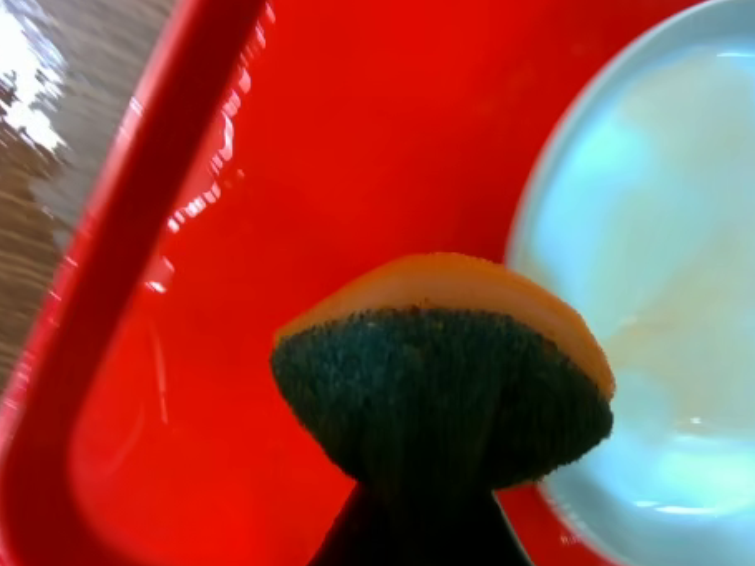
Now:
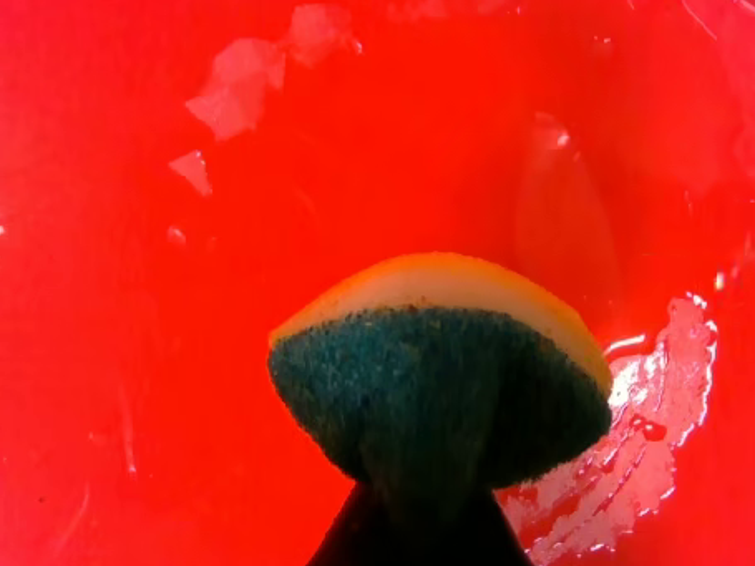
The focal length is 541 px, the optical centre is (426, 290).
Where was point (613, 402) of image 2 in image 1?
out of view
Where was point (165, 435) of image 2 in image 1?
hidden
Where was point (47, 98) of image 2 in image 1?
[346, 85]
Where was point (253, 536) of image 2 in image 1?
hidden
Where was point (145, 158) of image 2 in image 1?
[417, 155]
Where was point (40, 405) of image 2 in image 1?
hidden
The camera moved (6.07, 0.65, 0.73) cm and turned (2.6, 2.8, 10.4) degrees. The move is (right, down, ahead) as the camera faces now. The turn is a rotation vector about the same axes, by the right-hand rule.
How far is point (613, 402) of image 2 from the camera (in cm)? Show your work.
In image 1: out of view, so can't triangulate
Estimated depth ≈ 20.5 cm
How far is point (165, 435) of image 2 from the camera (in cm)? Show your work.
In image 1: hidden, so can't triangulate
Estimated depth ≈ 15.1 cm
